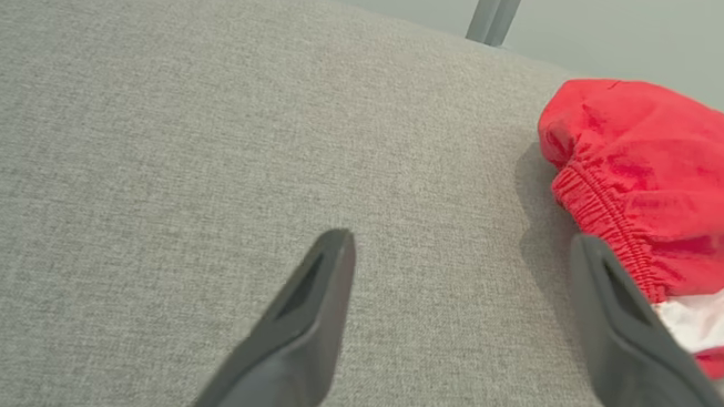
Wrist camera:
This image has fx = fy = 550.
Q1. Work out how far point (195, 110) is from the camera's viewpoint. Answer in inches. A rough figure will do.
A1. About 10in

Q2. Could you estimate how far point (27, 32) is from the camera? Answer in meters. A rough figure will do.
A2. About 0.28m

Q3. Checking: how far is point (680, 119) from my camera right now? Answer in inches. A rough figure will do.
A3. About 9in

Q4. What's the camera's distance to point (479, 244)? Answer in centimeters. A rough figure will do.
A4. About 24cm

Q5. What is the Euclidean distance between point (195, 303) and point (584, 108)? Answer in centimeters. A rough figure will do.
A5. About 19cm

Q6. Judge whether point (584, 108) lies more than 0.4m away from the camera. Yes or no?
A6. No

